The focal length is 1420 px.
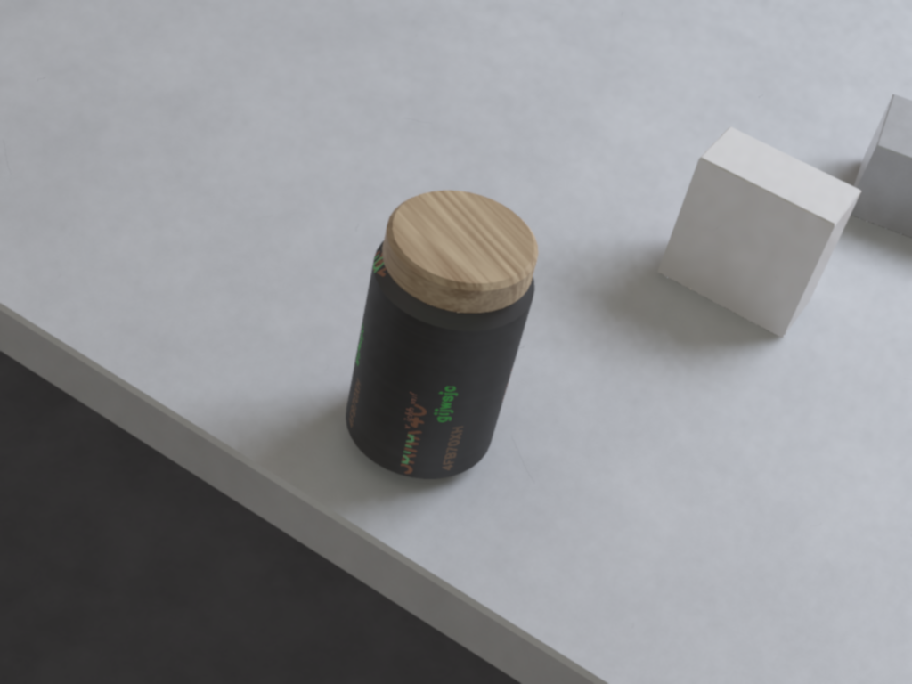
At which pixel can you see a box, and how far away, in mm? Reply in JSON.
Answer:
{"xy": [756, 230], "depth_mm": 686}

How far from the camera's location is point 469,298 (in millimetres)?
528

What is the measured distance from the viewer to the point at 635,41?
0.90 metres

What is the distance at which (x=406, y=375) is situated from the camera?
21.89 inches

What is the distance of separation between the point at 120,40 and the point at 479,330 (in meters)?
0.36

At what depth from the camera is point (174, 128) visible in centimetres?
74.7

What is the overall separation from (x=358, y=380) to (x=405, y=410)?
2.8cm

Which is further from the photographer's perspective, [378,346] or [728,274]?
[728,274]

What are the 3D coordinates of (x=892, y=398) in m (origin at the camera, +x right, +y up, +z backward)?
(0.213, -0.028, -0.694)

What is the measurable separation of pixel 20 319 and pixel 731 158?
1.116 ft

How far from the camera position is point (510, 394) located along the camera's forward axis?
0.65 metres

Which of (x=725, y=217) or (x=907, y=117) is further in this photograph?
(x=907, y=117)

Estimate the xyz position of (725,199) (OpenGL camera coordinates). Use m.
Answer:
(0.130, 0.069, -0.687)

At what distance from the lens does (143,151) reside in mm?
728

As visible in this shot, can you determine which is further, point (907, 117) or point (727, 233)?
point (907, 117)

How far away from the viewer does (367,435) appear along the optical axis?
0.59m

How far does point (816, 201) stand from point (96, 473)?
2.997 feet

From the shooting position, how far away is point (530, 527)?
0.59m
